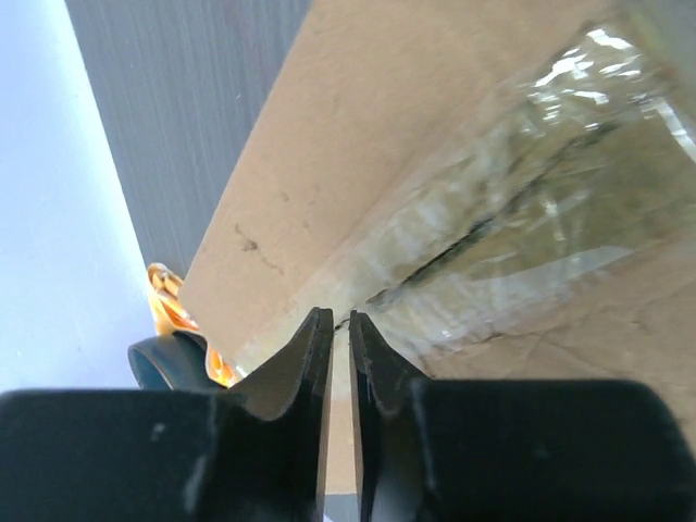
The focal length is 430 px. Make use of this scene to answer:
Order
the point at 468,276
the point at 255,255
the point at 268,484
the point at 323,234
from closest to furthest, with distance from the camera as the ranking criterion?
1. the point at 268,484
2. the point at 468,276
3. the point at 323,234
4. the point at 255,255

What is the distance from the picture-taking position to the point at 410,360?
0.518ft

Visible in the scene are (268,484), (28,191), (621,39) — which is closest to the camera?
(268,484)

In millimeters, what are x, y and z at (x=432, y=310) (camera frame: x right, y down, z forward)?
(27, 15, 139)

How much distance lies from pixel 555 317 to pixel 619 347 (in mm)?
16

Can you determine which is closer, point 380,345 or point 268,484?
point 268,484

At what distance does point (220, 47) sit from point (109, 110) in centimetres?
23.3

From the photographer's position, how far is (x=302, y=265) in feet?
0.585

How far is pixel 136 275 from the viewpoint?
629 millimetres

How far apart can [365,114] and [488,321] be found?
7.1cm

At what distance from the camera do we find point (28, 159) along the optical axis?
476mm

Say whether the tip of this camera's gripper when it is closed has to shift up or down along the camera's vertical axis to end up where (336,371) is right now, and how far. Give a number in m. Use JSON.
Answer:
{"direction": "down", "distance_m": 0.030}

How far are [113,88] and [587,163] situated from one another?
1.579ft

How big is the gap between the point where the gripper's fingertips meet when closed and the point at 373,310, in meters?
0.015

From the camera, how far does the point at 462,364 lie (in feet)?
0.469

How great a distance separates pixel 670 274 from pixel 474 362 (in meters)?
0.064

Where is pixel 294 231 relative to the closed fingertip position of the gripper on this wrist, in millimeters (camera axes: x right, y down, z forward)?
(-19, -31, 23)

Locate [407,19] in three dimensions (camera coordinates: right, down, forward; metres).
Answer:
(0.014, -0.060, 0.104)

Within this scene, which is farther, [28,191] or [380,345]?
[28,191]

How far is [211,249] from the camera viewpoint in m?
0.223

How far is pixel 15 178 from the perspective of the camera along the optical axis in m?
0.473

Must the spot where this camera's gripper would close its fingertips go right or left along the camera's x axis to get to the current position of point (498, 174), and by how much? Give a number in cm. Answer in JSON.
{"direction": "right", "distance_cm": 3.9}

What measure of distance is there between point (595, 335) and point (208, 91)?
1.076 feet

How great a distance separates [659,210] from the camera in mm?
87

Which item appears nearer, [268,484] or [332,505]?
[268,484]

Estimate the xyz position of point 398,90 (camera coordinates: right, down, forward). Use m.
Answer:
(0.013, -0.046, 0.114)

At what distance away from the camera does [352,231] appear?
0.487ft
